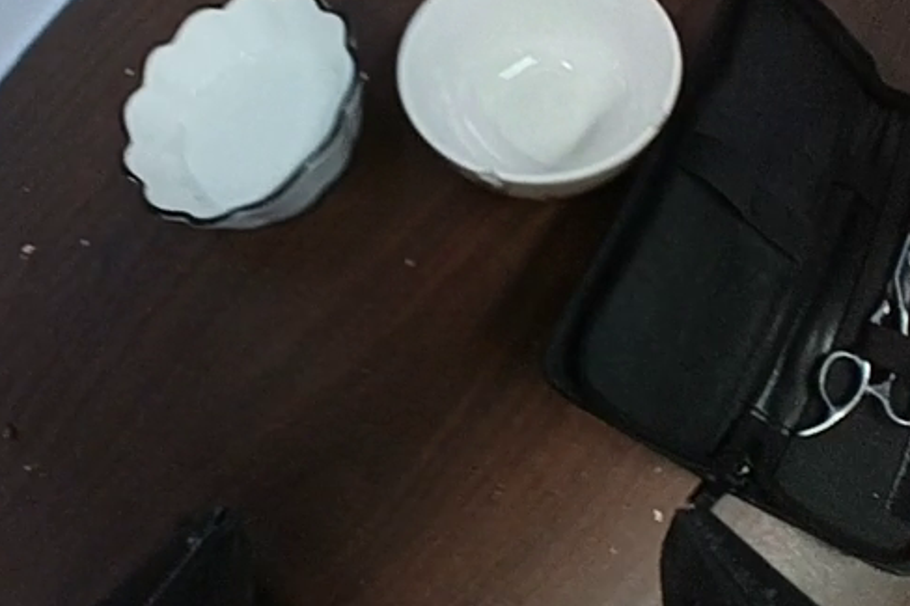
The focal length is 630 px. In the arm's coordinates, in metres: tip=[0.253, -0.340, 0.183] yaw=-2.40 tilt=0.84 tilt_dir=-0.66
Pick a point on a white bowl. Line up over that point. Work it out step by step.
White bowl: at (539, 62)
Where the gripper would land: (531, 501)
Gap right in the picture ~ 0.014 m
Gap up in the picture ~ 0.200 m
Picture right, in the arm's axes = (cos(yaw), sin(yaw)) = (cos(-2.40), sin(-2.40)) = (-0.737, -0.675)
Picture up, in the arm's axes = (-sin(yaw), cos(yaw)) = (0.675, -0.737)
Move = gap right * picture right + gap up * picture up = 0.014 * (-0.737, -0.675) + 0.200 * (0.675, -0.737) = (0.125, -0.157) m
Goal = tip + move = (0.253, -0.340) + (0.125, -0.157) = (0.378, -0.497) m
Length of the move = sqrt(0.125**2 + (-0.157)**2) = 0.201 m
Lined up to begin with (within 0.02 m)? 0.201 >= 0.02, so no
